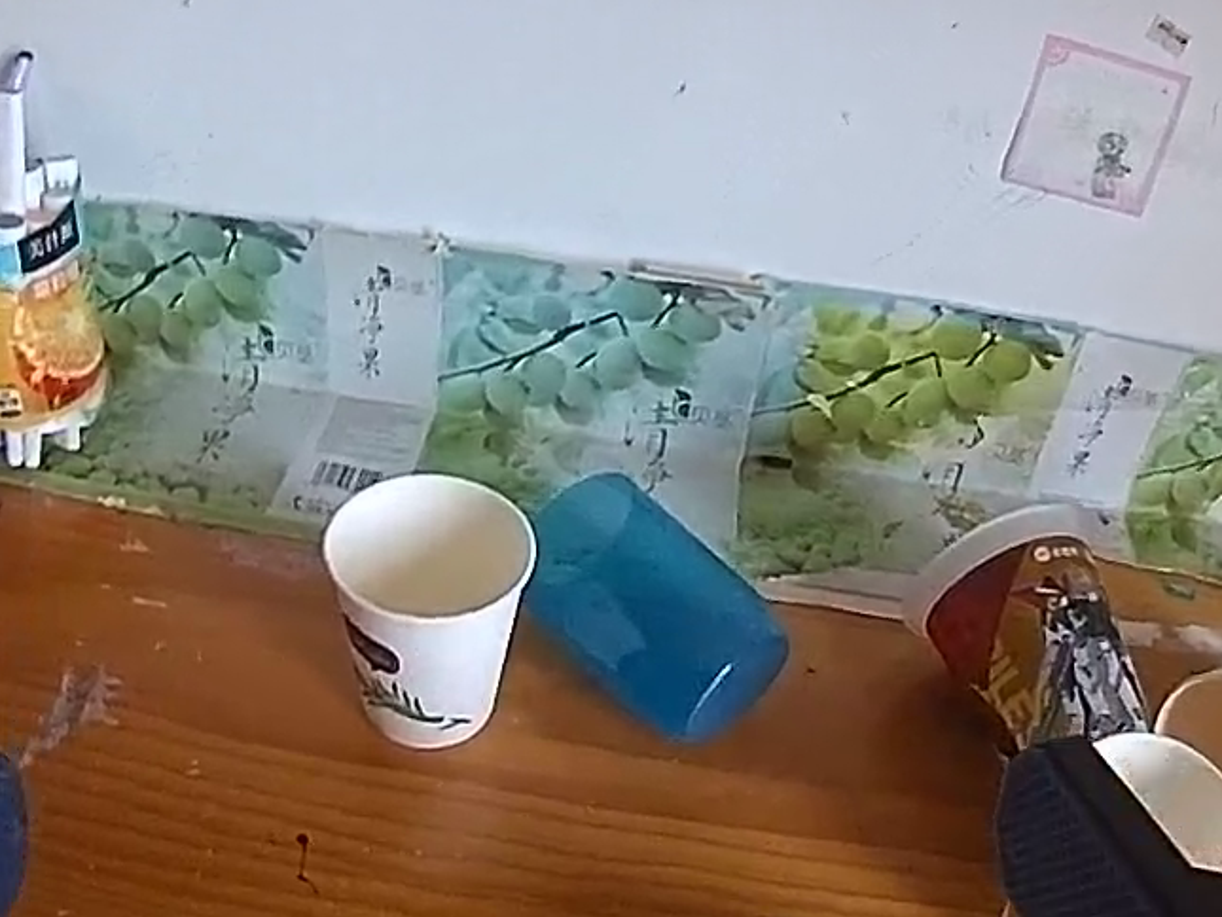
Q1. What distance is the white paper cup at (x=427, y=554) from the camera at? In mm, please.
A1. 435 mm

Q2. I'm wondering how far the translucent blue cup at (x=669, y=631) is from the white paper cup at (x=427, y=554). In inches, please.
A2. 3.7 in

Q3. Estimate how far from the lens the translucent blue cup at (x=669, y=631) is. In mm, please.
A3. 421 mm

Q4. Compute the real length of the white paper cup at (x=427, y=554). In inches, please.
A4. 3.9 in

